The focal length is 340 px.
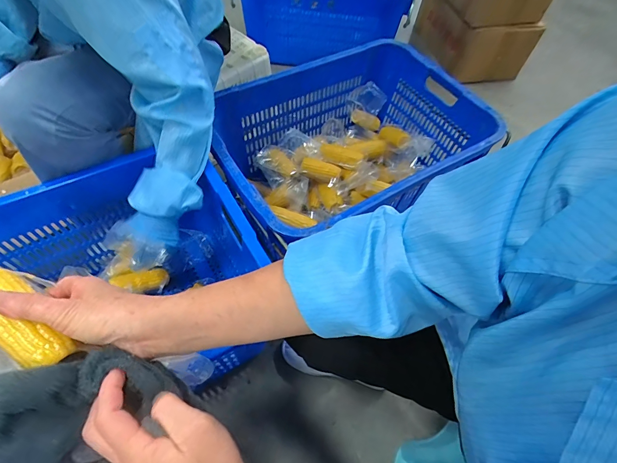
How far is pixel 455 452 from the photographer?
504mm

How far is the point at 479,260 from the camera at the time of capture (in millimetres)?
228

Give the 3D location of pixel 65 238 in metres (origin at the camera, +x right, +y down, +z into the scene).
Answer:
(-0.495, 0.014, 0.684)

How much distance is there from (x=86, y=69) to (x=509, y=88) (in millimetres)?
1712

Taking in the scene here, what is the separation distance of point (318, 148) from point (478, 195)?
0.721m

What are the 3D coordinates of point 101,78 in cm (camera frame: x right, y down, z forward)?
(-35.5, -26.2, 57.5)

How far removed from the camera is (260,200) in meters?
0.602

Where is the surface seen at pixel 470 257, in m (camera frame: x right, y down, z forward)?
(0.113, 0.018, 0.234)

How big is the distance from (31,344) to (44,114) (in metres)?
0.398

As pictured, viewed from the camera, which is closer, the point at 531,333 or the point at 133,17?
the point at 531,333

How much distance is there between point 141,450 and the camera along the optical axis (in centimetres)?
24.0

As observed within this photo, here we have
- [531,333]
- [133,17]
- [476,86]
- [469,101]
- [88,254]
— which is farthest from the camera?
[476,86]

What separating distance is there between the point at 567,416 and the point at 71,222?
79.5cm

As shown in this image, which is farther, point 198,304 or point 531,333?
point 198,304

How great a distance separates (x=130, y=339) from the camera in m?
0.276

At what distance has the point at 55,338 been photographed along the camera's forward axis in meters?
0.277

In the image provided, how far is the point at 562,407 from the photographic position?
195 mm

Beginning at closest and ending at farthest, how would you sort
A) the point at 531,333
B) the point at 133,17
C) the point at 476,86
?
1. the point at 531,333
2. the point at 133,17
3. the point at 476,86

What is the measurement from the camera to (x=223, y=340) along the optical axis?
299mm

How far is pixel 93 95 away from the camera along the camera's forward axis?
0.564m

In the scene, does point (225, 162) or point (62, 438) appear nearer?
point (62, 438)

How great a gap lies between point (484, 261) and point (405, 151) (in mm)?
862

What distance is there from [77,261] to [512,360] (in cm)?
82.2
